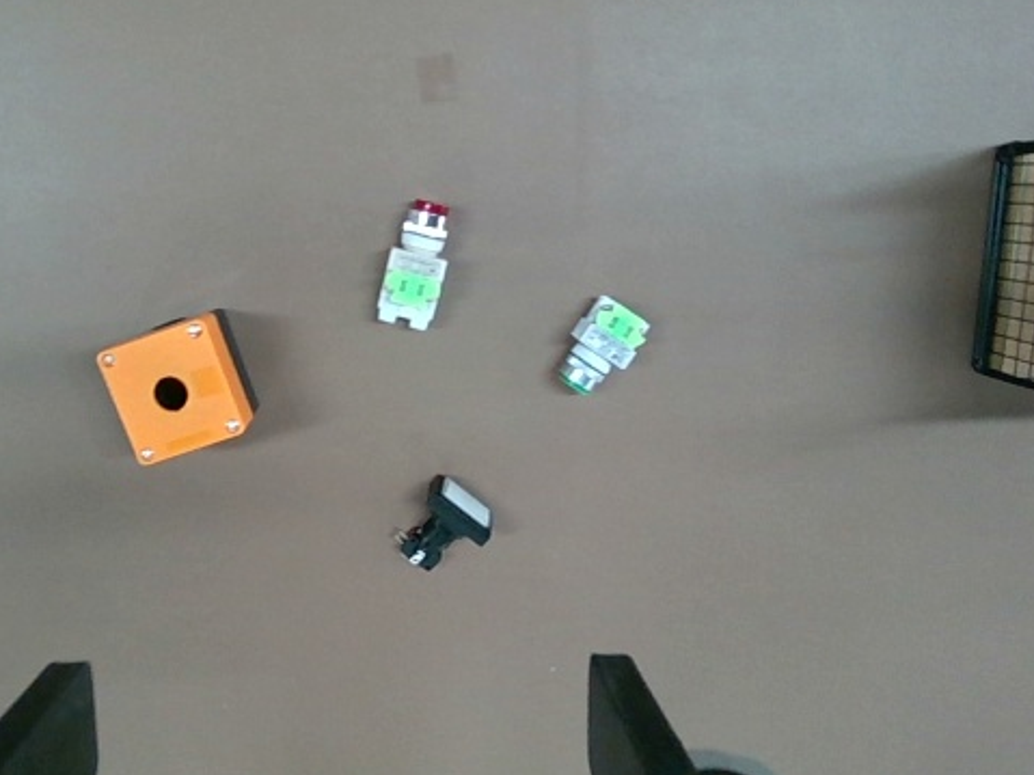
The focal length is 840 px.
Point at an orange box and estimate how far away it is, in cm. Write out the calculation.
Pixel: (180, 385)
Endpoints: (118, 411), (243, 365)
Apparent size = sqrt((243 - 118)^2 + (411 - 365)^2) = 133 px
Physical size: about 8.4 cm
Distance from the camera = focal length * physical size / apparent size = 840 * 8.4 / 133 = 53.1 cm
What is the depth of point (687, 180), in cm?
56.0
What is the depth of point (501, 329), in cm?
57.9
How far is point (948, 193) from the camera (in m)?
0.564
